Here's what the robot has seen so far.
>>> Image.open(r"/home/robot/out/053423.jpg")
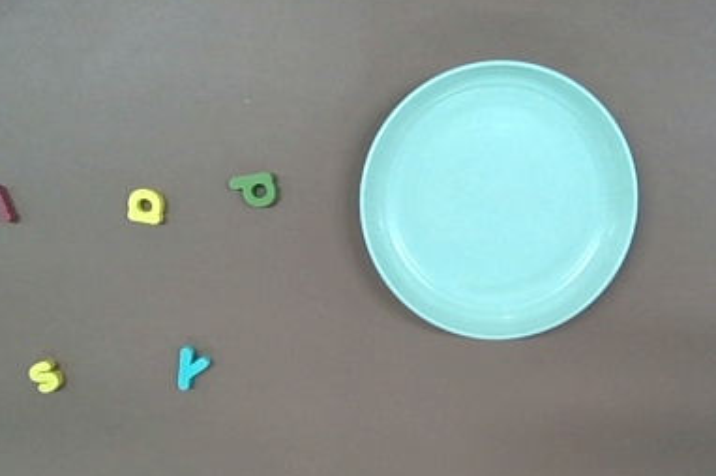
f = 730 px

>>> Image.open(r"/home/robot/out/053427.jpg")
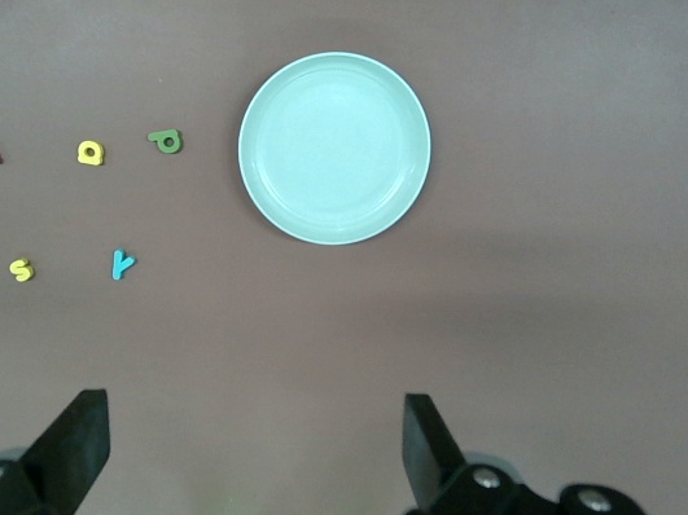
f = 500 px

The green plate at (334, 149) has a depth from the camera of 540 mm.
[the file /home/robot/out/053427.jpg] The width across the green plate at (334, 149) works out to 200 mm.
